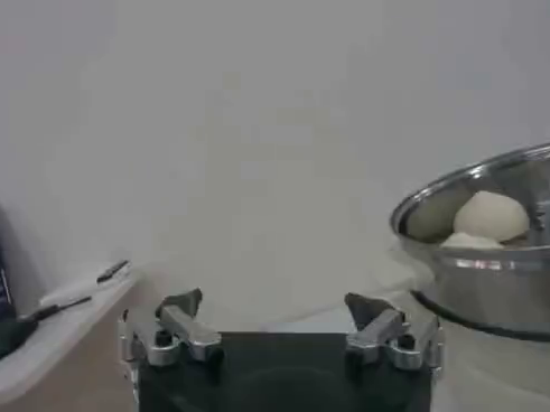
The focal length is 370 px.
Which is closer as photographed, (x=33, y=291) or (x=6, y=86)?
(x=6, y=86)

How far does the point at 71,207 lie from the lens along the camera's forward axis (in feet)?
2.42

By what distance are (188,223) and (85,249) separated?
0.769 feet

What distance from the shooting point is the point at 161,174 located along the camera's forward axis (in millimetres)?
710

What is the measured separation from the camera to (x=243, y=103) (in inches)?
26.33

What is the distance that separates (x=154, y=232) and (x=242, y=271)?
196 mm

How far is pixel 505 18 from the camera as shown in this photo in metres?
0.60

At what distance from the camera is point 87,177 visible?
0.72m

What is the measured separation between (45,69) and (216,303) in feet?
1.86

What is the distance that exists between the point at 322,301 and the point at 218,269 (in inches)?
8.55

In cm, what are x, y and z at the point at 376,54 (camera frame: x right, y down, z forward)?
(17.1, -25.5, 62.9)

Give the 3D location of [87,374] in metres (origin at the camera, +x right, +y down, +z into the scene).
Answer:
(-0.352, 0.317, 0.673)

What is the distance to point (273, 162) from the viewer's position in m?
0.69

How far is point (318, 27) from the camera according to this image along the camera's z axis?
24.74 inches

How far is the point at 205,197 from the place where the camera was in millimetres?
715

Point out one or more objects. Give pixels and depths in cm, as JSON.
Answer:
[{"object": "steamer wall", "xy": [528, 280], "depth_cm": 25.6}]

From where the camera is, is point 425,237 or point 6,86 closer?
point 425,237

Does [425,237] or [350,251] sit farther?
[350,251]
